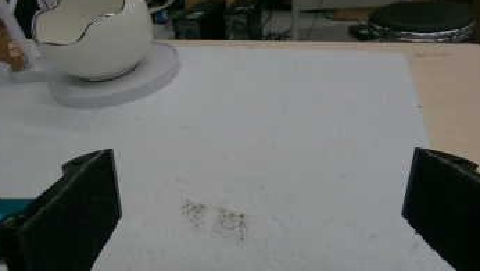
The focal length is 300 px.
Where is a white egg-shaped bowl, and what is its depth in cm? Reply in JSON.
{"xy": [90, 27], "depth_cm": 30.2}
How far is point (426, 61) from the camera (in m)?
0.383
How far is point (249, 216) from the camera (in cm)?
20.4
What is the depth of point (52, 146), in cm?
29.2
